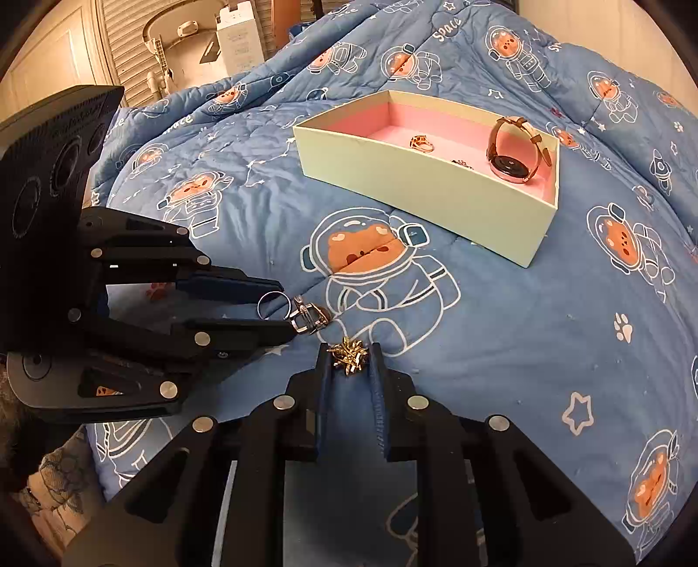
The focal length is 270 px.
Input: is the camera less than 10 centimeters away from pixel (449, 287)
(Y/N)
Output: N
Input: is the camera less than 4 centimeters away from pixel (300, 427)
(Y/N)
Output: N
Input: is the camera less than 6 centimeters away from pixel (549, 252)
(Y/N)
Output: N
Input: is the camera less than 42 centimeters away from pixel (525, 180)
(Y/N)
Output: Y
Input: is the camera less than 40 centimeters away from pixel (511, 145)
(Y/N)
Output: Y
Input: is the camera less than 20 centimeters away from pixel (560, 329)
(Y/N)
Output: Y
